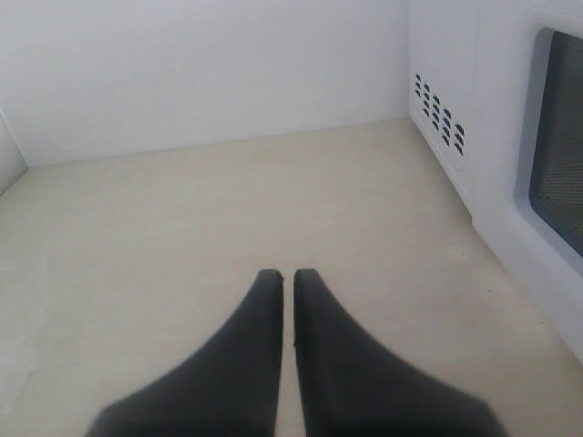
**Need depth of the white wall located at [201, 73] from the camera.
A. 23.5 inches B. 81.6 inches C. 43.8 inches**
A

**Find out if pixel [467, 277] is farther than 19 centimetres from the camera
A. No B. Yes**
B

